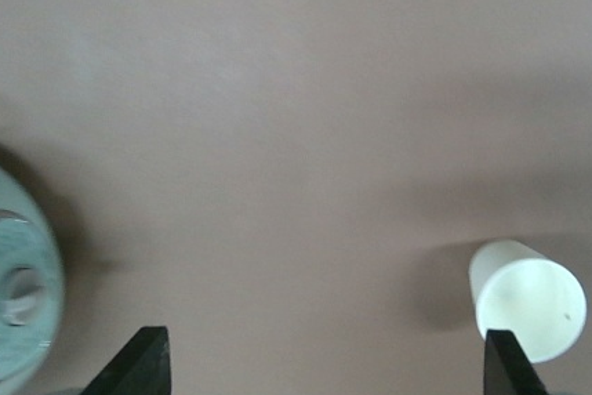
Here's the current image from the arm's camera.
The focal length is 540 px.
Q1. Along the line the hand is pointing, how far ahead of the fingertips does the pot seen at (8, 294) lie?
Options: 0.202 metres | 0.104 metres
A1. 0.202 metres

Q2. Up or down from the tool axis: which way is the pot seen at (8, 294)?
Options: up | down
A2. down

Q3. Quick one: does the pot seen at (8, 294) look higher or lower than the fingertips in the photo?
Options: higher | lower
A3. higher

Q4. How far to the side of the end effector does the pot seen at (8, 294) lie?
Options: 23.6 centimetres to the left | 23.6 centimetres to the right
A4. 23.6 centimetres to the left

